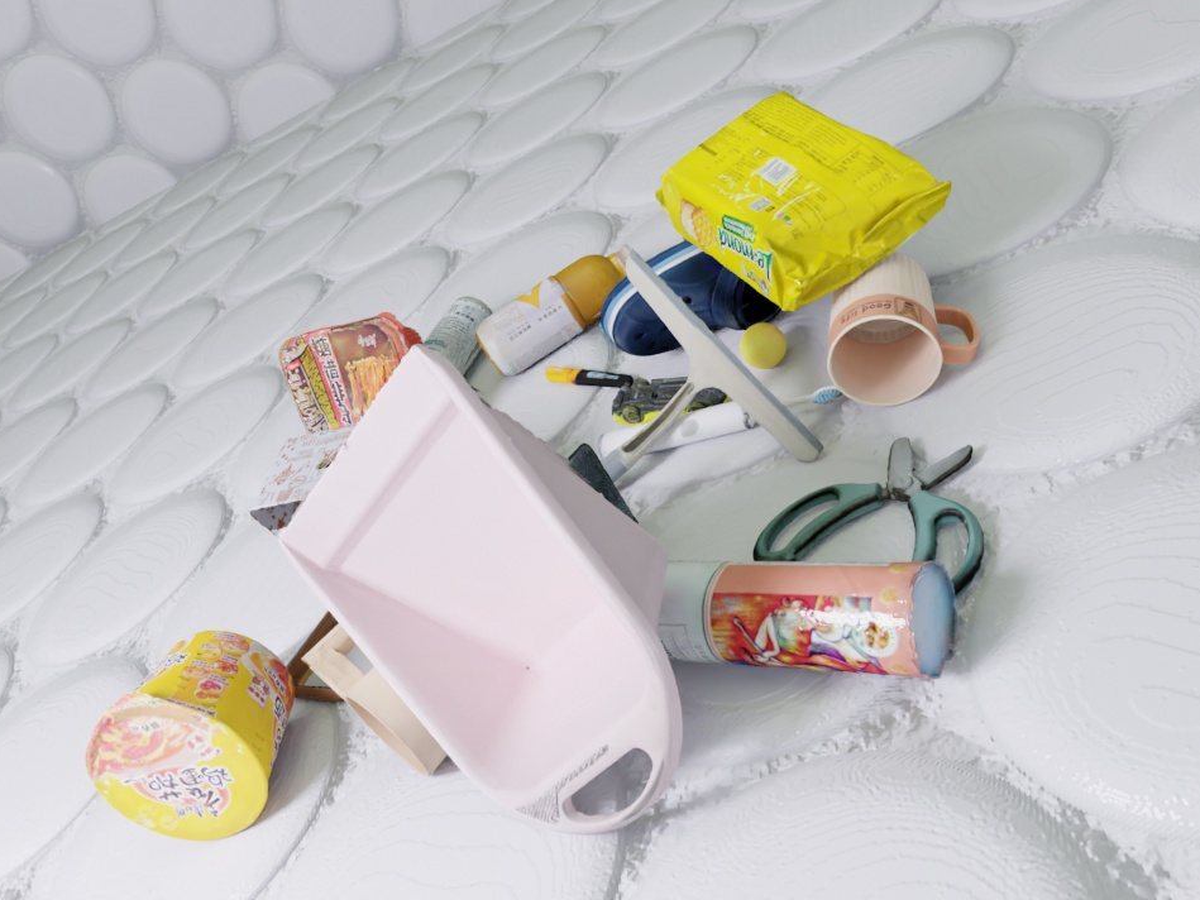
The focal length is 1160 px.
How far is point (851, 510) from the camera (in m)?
0.784
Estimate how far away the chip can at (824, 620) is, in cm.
73.5
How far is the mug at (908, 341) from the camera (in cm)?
90.7
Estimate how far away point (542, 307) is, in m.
1.199
